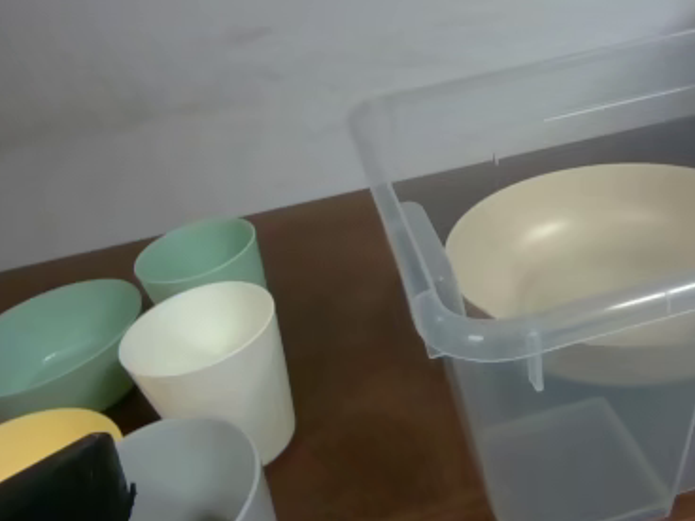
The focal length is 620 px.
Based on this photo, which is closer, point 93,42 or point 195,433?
point 195,433

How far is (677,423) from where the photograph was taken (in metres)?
0.22

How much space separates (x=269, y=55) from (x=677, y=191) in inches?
14.77

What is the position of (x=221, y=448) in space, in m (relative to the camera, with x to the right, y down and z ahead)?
(-0.049, 0.075, 0.255)

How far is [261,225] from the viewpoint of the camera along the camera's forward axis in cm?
61.1

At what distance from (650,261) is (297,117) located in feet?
1.18

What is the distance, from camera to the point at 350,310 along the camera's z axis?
45.4 cm

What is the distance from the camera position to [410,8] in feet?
1.84

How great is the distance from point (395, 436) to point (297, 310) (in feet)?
0.52

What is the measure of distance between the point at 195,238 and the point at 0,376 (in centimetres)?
16.1

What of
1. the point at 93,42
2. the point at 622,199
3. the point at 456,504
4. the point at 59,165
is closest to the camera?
the point at 456,504

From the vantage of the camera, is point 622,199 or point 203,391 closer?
point 203,391

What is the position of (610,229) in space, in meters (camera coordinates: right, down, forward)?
(0.182, -0.021, 0.405)

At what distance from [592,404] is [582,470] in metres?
0.04

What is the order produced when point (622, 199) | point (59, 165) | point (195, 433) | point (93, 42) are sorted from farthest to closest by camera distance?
point (59, 165) > point (93, 42) > point (622, 199) > point (195, 433)

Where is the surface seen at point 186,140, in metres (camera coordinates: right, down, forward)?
(-0.152, -0.115, 0.607)

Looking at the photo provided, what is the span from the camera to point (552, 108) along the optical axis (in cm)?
41.2

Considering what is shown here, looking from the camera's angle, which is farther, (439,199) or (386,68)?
(386,68)

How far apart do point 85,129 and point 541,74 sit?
0.42m

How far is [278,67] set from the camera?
579 millimetres

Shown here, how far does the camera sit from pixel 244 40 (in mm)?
568

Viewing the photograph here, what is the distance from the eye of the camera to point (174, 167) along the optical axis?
0.62 meters

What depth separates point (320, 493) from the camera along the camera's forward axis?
319 mm
